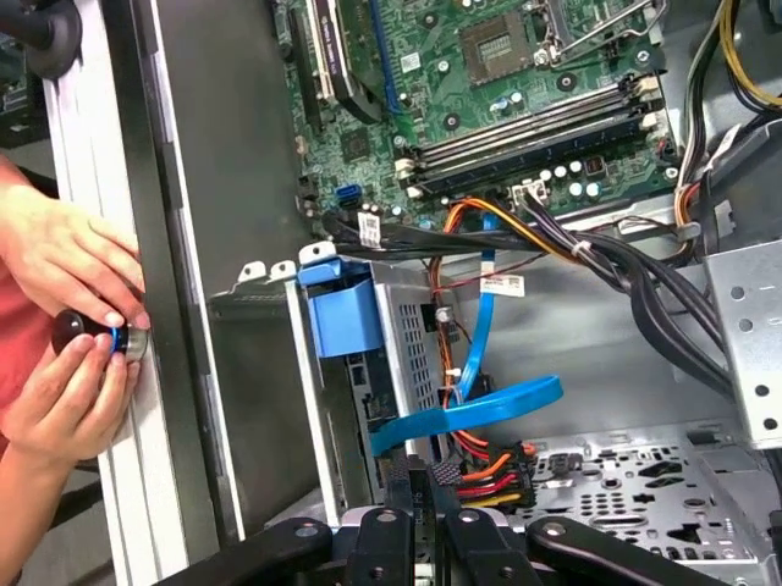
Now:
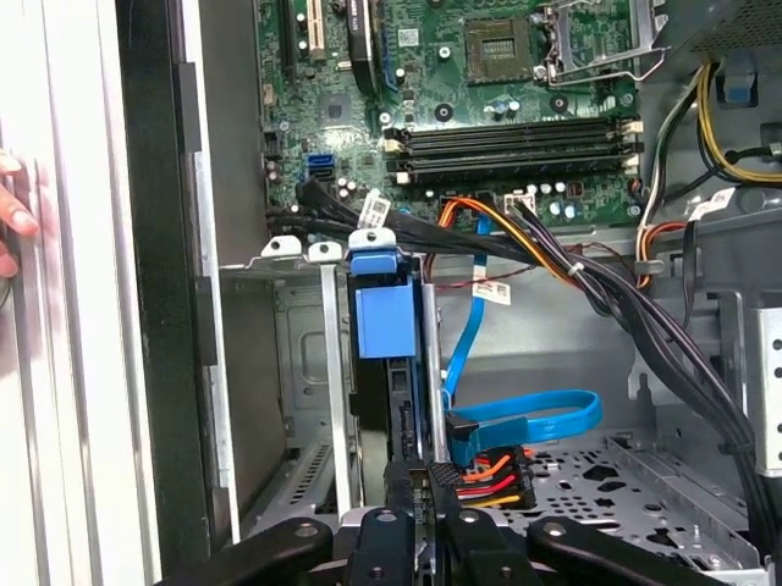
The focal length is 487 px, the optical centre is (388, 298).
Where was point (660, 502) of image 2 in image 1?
[708, 497]
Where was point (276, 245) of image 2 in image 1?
[248, 271]
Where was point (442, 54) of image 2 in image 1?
[442, 68]
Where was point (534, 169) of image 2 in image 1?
[541, 154]
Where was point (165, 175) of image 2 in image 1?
[157, 230]
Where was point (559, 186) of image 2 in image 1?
[574, 165]
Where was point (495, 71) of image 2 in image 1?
[494, 69]
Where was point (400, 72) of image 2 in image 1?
[403, 96]
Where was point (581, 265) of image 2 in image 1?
[585, 243]
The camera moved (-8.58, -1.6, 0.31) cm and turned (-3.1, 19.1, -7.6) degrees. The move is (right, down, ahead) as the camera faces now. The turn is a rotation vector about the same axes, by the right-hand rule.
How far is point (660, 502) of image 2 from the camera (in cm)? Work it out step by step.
In image 1: (708, 497)
Lens distortion: small
Without the rotation = (708, 497) rotated by (3.1, -19.1, 7.6) degrees = (486, 468)
Parallax in x = 486 - 660 = -174 px
Pixels from centre = 486 - 388 = 98 px
Depth = (focal length * move right - pixels from centre * move ahead) / parallax = (487 * (-8.58) - 98 * 0.31) / (-174) = (-4178.46 - 30.38) / (-174) = -4208.84 / (-174) = 24.2 cm
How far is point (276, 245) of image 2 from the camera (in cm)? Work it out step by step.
In image 1: (248, 271)
Lens distortion: small
Without the rotation = (248, 271) rotated by (3.1, -19.1, 7.6) degrees = (52, 203)
Parallax in x = 52 - 276 = -224 px
Pixels from centre = 52 - 388 = -336 px
Depth = (focal length * move right - pixels from centre * move ahead) / parallax = (487 * (-8.58) - (-336) * 0.31) / (-224) = (-4178.46 - (-104.16)) / (-224) = -4074.3 / (-224) = 18.2 cm
